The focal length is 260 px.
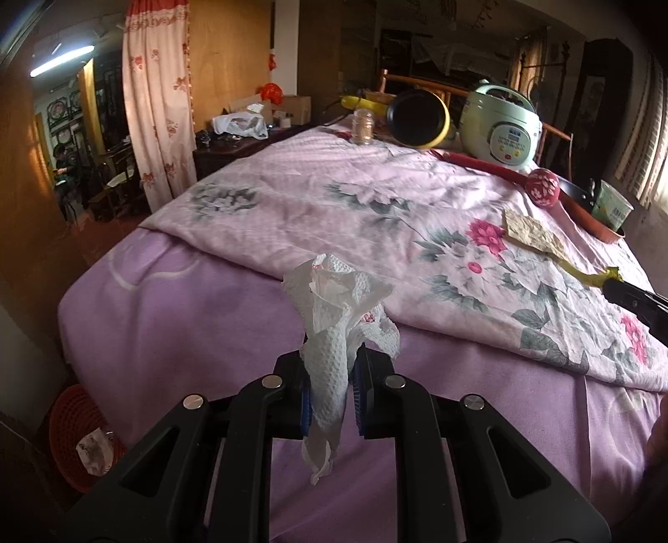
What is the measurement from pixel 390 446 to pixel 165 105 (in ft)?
6.18

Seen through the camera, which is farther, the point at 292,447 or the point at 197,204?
the point at 197,204

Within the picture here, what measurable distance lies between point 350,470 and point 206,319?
0.15 meters

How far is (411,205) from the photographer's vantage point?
310 mm

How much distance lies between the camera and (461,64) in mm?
3177

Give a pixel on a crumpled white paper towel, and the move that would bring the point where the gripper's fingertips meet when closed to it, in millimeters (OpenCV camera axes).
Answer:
[334, 318], offset (0, -16, -37)

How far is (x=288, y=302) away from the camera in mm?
195

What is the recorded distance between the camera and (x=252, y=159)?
0.37 m

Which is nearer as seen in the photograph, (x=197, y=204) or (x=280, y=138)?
(x=197, y=204)

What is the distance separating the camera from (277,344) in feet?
0.55

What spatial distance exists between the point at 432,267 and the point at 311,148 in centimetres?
33.9

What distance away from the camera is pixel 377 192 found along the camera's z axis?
32.7cm

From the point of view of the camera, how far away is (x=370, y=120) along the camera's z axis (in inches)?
19.38

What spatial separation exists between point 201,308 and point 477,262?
0.872 ft

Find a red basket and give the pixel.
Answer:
[76,436]

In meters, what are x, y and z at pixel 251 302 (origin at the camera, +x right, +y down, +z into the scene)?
(-0.065, 0.027, 0.193)

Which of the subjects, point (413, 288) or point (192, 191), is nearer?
point (413, 288)

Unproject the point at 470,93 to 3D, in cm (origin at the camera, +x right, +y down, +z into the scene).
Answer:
(33.5, -43.1, 46.1)

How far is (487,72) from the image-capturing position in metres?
3.02

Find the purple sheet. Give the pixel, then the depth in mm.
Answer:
(188, 334), 165 mm
